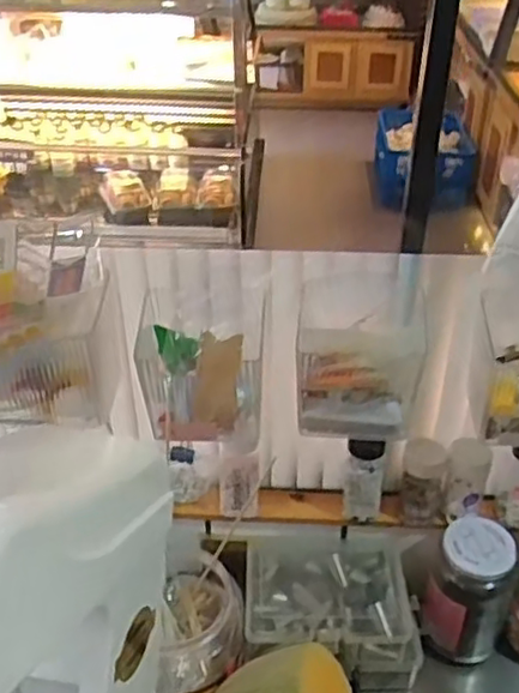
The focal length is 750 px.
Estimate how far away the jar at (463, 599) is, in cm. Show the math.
Edges: (492, 519), (449, 661)
Real size ≈ 16.0 cm
Size in pixels = sqrt((492 - 449)^2 + (661 - 519)^2) = 148 px
Distance = focal length * real size / size in pixels = 750 * 16.0 / 148 = 81.1 cm
